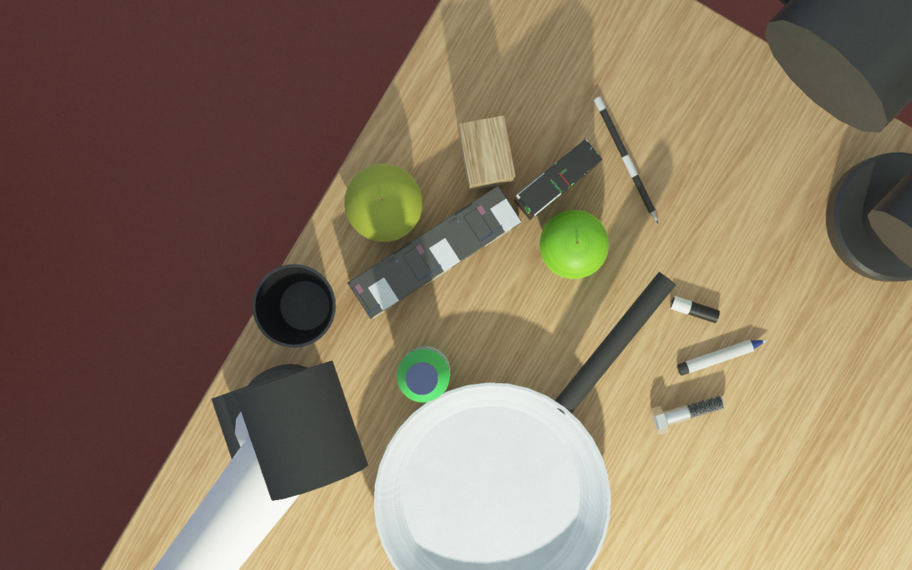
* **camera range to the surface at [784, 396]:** 1.3 metres.
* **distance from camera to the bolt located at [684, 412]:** 1.2 metres.
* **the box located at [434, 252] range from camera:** 1.2 metres.
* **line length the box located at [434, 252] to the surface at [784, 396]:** 0.4 metres.
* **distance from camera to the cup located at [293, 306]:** 1.3 metres.
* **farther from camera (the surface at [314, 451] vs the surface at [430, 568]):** The surface at [430, 568].
